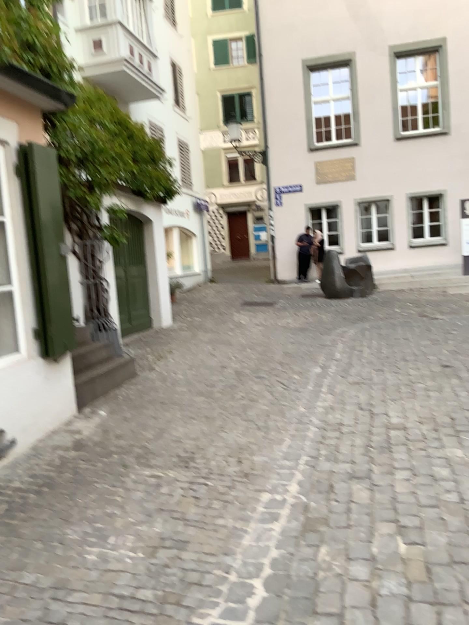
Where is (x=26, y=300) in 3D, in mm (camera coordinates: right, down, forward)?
(-1646, -82, 4113)

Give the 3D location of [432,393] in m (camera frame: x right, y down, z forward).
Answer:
(1.77, 0.74, 4.68)

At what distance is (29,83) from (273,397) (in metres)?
3.35

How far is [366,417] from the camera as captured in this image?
4250mm

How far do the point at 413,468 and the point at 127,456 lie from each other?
1.93 meters

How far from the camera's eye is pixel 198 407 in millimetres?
4672

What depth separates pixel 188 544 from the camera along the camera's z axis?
2.63m

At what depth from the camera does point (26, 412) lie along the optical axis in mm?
3941

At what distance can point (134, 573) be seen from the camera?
7.90 feet

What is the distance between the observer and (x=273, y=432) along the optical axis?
4.09m

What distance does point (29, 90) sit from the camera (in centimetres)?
399

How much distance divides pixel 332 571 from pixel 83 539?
1.27m

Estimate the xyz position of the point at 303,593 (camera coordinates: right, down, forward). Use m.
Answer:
(0.28, 1.19, 2.19)

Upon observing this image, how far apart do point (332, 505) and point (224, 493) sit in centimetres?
65

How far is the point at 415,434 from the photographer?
3811mm

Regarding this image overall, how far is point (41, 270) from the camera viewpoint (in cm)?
418

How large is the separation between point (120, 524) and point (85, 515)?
24 cm

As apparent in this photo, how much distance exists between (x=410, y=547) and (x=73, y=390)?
315cm
